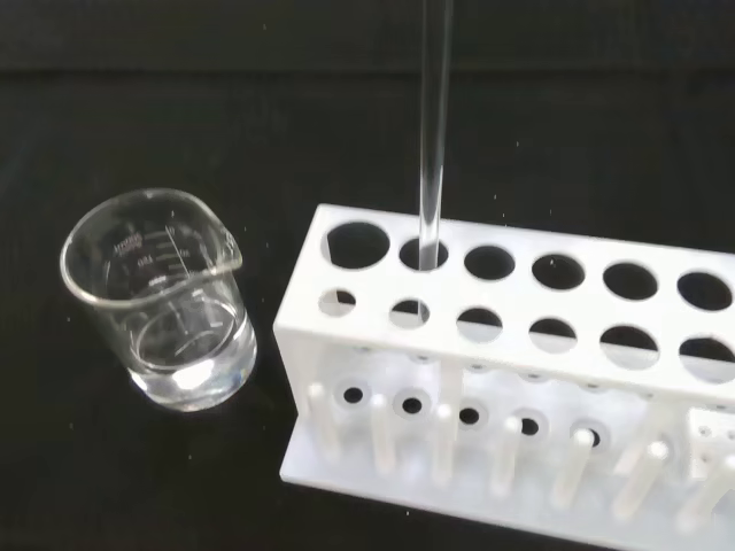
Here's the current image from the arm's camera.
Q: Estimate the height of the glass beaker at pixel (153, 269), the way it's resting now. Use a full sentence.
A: In this pose, the height of the glass beaker at pixel (153, 269) is 9.7 cm.
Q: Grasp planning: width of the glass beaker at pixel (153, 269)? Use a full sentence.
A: Edge to edge, the glass beaker at pixel (153, 269) spans 7.3 cm.
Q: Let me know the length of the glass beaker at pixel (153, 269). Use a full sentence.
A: The estimated length of the glass beaker at pixel (153, 269) is 11.3 cm.
